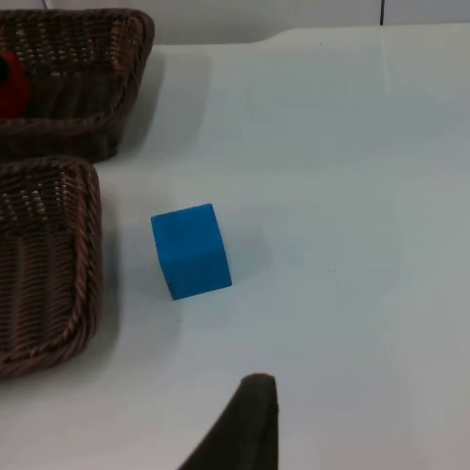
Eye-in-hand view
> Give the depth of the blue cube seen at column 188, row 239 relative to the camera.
Roughly 448 millimetres.
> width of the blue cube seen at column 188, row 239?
That'd be about 47 millimetres.
